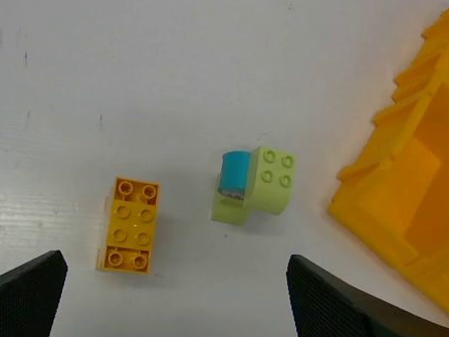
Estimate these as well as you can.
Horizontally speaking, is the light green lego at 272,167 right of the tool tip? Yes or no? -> Yes.
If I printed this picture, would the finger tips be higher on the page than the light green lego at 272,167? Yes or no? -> No.
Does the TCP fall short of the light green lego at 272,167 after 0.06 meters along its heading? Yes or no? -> Yes.
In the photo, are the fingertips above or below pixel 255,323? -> Above.
